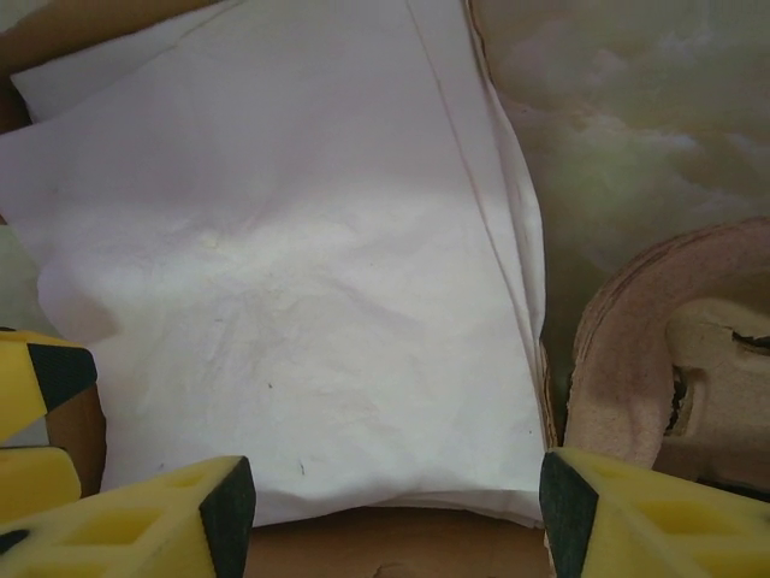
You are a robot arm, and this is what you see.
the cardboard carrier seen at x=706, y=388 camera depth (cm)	12.8
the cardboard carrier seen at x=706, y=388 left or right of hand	right
